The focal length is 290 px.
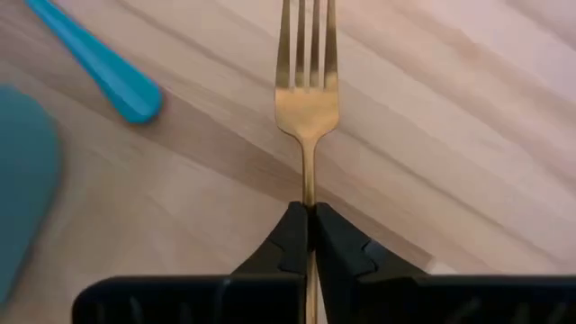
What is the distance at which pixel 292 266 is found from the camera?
6.1 cm

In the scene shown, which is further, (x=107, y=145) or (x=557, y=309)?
(x=107, y=145)

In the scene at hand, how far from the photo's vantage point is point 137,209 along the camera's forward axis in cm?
13.3

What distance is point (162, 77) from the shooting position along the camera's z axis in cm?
13.4

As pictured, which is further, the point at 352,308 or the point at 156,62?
the point at 156,62

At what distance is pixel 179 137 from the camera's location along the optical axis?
0.133m

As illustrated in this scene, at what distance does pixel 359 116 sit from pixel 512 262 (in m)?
0.095

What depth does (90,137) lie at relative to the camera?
0.439 ft

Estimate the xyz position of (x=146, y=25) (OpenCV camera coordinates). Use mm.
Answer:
(-65, -64, 134)

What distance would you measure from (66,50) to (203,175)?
87 millimetres

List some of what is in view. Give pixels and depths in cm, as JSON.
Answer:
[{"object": "all-gold metal fork", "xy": [306, 85], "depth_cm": 10.8}]

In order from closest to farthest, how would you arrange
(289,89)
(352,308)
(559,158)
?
(352,308), (289,89), (559,158)

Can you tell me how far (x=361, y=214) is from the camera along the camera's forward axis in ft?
0.431

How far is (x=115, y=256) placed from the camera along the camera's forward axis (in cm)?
13.3

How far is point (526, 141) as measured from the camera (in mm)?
130

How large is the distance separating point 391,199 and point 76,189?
14.4cm

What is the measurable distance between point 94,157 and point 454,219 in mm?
167

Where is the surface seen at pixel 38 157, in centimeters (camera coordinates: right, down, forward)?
(-11.2, -0.3, 13.0)
